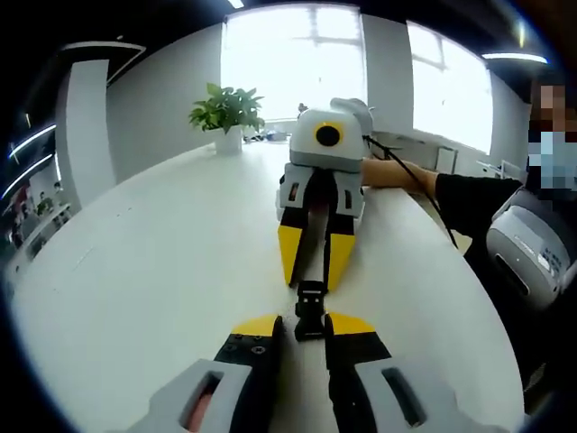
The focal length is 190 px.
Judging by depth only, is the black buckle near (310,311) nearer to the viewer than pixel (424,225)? yes
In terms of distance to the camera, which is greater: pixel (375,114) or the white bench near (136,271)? pixel (375,114)
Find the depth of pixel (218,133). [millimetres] 750 millimetres
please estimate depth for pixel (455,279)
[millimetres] 140 millimetres
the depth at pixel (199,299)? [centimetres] 14.0 centimetres
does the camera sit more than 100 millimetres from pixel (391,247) yes
